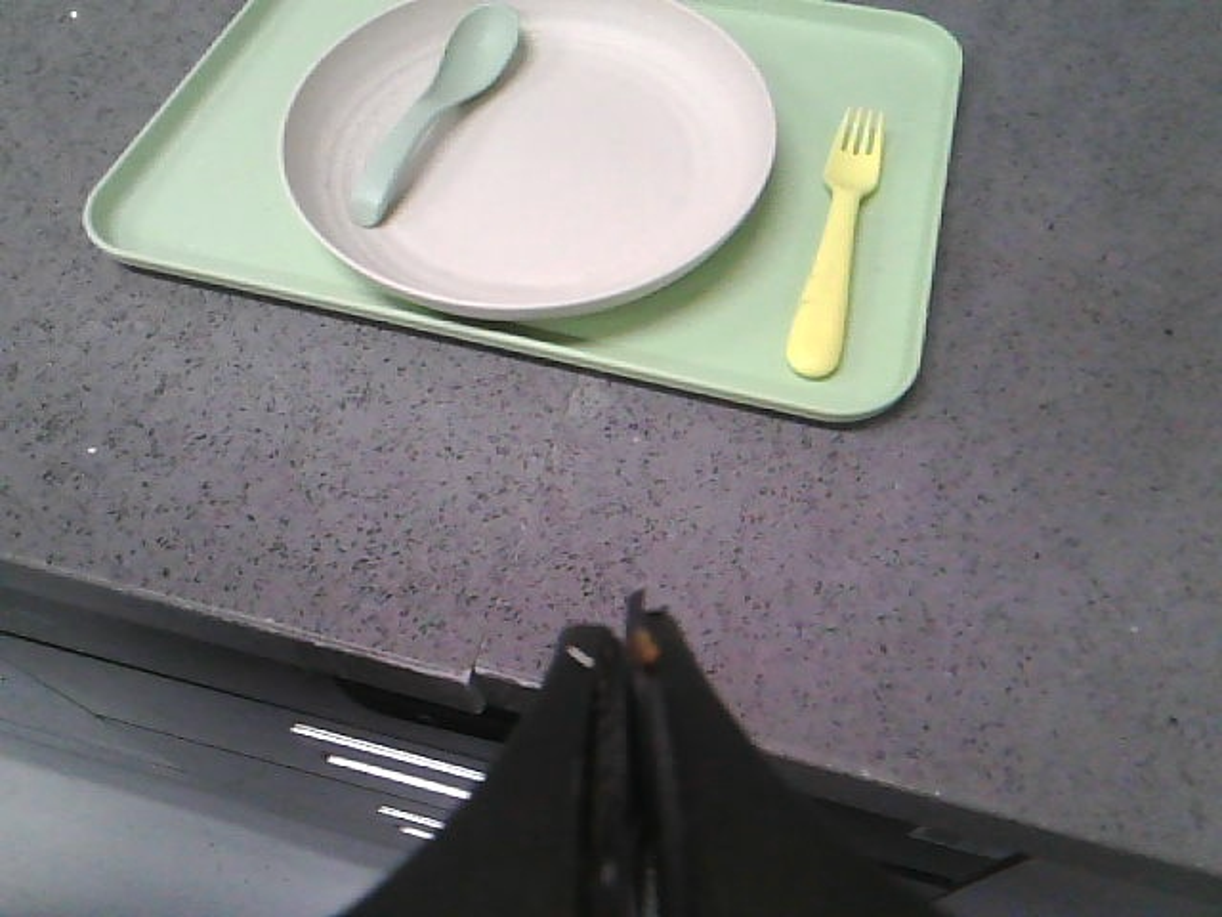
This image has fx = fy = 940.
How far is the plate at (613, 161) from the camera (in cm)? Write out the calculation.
Actual span ≈ 21.8 cm
Edges: (281, 160), (772, 160)
Span in pixels = 772 − 281 = 491 px
Depth = focal length × actual span / span in pixels = 940 × 21.8 / 491 = 41.7 cm
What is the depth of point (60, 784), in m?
1.118
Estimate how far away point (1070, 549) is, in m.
0.345
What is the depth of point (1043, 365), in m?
0.390
